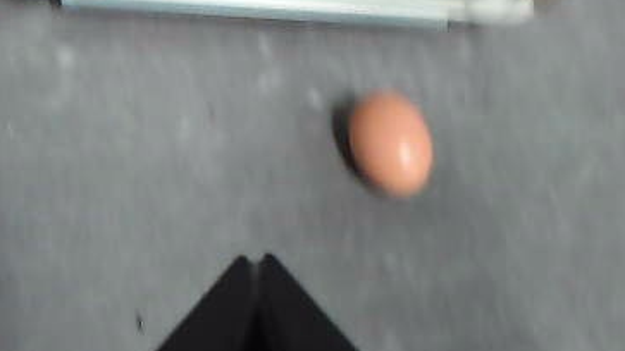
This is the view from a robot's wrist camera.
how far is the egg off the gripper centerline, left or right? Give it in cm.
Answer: Roughly 7.0 cm to the right.
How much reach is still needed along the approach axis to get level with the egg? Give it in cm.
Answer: 28.7 cm or so.
